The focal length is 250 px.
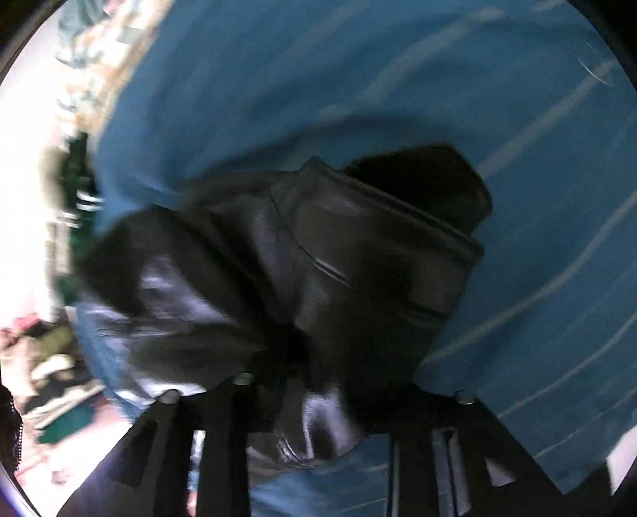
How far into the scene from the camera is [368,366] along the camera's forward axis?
0.286 feet

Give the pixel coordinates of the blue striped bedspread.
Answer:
(397, 80)

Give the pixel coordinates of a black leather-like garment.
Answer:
(358, 255)

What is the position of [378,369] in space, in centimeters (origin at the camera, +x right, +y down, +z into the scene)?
(2.3, 3.8, 8.7)

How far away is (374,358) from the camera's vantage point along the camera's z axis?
0.286 feet

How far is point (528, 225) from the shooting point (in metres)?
0.107

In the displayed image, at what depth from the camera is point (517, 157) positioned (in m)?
0.097

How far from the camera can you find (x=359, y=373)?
0.086 m

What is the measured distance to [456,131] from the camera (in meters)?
0.112

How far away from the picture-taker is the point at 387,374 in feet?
0.286

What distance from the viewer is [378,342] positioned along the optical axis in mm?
87
